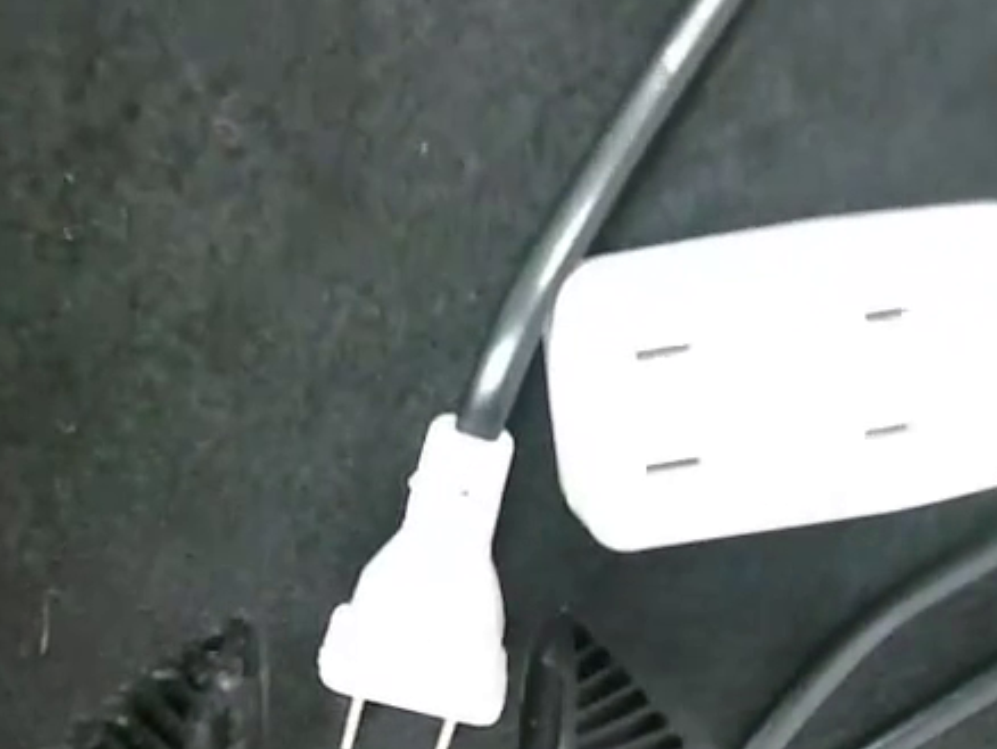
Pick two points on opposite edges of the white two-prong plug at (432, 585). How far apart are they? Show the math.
Physical span: about 3.5 cm
Edges: (403, 710), (468, 435)
Span in pixels = sqrt((468 - 403)^2 + (710 - 435)^2) = 283 px
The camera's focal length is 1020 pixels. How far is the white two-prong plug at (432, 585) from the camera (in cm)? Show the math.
Distance = focal length * physical span / span in pixels = 1020 * 3.5 / 283 = 12.6 cm
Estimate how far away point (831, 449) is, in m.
0.102
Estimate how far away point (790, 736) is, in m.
0.141
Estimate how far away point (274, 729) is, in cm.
14.5
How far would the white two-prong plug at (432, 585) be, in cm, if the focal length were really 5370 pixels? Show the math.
Distance = focal length * physical span / span in pixels = 5370 * 3.5 / 283 = 66.4 cm
